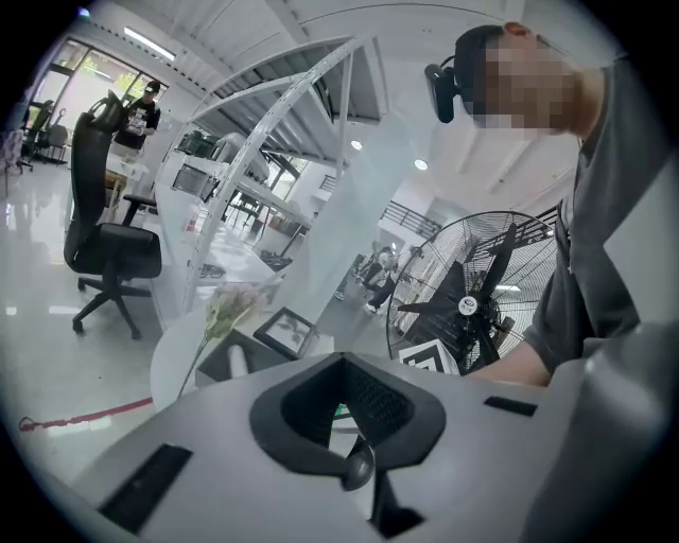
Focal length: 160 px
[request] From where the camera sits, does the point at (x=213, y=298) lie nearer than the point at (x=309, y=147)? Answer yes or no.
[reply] yes
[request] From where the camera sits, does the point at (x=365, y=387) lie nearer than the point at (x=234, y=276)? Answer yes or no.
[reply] yes
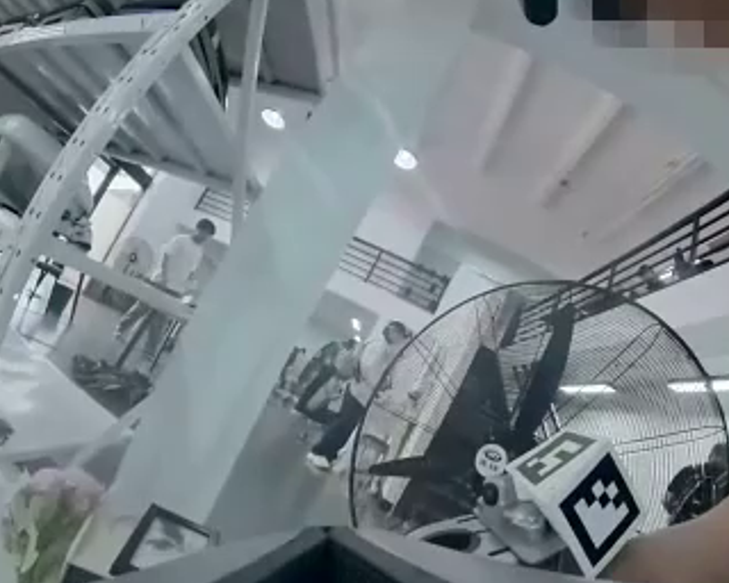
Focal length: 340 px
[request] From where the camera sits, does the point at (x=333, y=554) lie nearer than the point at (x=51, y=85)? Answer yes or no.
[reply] yes
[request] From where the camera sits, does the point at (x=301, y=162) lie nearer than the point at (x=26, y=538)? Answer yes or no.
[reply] no
